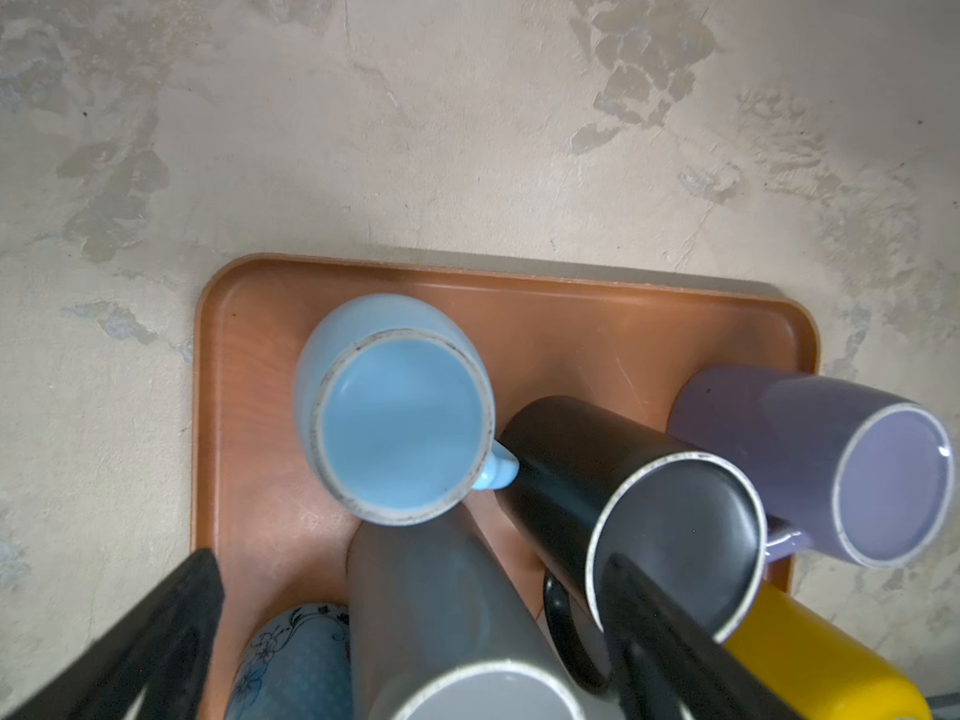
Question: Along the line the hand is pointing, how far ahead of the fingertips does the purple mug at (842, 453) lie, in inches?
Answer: 2.9

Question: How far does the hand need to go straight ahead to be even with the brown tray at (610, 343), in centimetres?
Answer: 16.0

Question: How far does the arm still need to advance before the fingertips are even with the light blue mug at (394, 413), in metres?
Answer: 0.041

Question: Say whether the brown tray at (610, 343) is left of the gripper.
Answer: No.

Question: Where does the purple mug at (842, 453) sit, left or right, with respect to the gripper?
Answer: right

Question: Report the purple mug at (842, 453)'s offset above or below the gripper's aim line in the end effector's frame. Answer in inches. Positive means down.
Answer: 1.2

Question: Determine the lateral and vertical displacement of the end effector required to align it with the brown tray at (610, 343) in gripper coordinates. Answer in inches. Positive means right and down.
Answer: [4.7, 0.8]

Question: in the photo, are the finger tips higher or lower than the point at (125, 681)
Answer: Higher.

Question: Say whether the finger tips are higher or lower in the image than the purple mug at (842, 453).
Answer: Lower.

